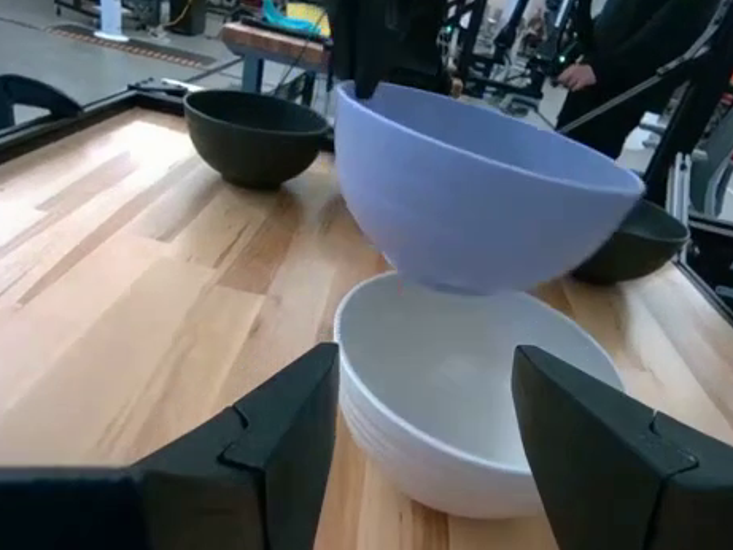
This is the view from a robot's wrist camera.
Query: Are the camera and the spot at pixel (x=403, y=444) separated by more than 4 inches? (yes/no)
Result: yes
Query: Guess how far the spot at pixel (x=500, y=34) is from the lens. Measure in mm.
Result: 2547 millimetres
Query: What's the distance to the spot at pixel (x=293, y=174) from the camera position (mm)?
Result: 554 millimetres
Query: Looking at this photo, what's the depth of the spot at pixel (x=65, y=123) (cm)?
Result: 57.4 centimetres
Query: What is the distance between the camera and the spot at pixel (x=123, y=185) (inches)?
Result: 19.7 inches
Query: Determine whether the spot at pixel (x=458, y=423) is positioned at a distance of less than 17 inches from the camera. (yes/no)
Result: yes
